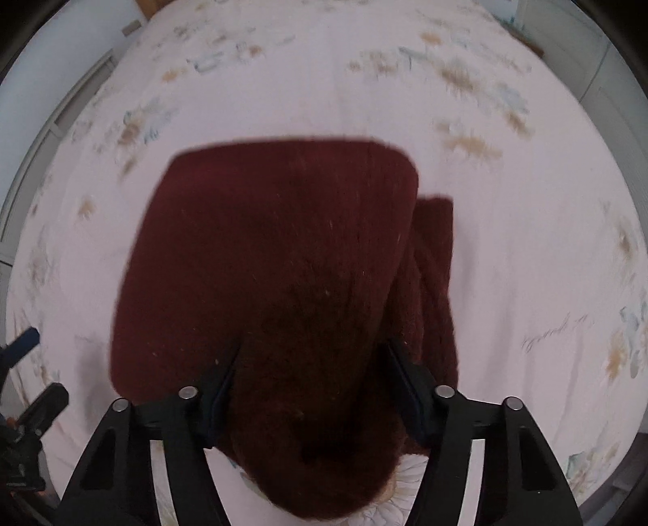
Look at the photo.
- please estimate depth for the narrower folded strip at pixel column 435, row 278
A rough figure will do.
- 15 cm
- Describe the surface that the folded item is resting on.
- a surface covered with pale floral fabric
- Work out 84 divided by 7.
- 12
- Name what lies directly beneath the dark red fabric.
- a pale floral cloth
- Depth estimate for the point at column 393, row 173, please. A rough figure will do.
- 14 cm
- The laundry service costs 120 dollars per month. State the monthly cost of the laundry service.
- 120 dollars
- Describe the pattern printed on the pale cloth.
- It has scattered flowers in soft tan and blue-grey tones.
